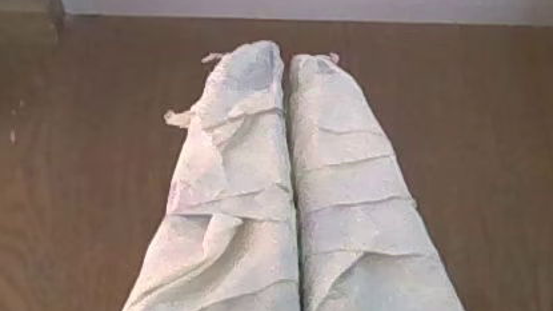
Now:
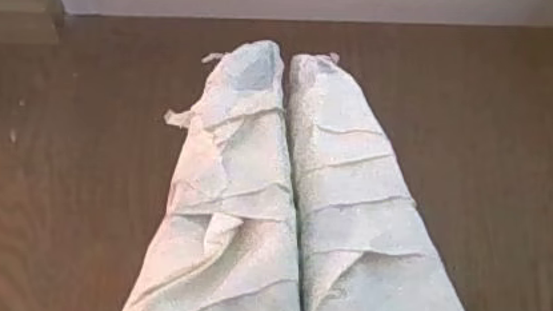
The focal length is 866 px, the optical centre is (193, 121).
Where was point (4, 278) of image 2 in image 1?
[4, 278]
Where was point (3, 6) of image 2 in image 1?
[2, 6]
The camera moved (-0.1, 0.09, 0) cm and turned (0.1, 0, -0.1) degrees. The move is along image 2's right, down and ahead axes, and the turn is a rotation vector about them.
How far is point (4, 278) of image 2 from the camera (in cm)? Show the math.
Same point in image 1: (4, 278)
Lens distortion: small
With the camera's turn undone = (4, 278) rotated by (-0.1, 0, 0.1) degrees = (4, 279)
Disparity in y = 279 − 278 = 1 px, too small to triangulate
Depth by eye ≈ 73.9 cm
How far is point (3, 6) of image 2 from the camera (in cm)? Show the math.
Same point in image 1: (2, 6)
Lens distortion: small
With the camera's turn undone = (2, 6) rotated by (-0.1, 0, 0.1) degrees = (2, 7)
Disparity in x = 2 − 3 = -1 px, too small to triangulate
Depth by eye ≈ 77.7 cm
